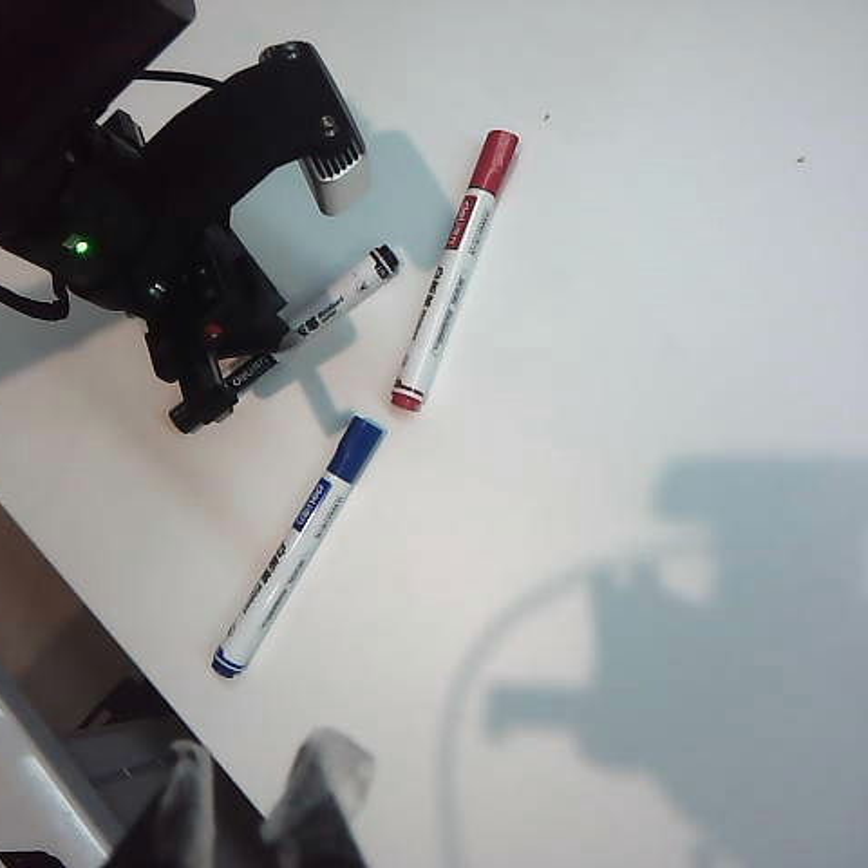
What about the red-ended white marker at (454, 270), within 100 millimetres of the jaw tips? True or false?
false
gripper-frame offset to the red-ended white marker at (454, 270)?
right by 63 millimetres, down by 61 millimetres, forward by 324 millimetres
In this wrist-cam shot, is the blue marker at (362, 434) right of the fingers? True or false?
true
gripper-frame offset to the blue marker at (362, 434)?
right by 19 millimetres, down by 130 millimetres, forward by 280 millimetres
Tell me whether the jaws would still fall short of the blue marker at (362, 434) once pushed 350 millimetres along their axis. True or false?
false
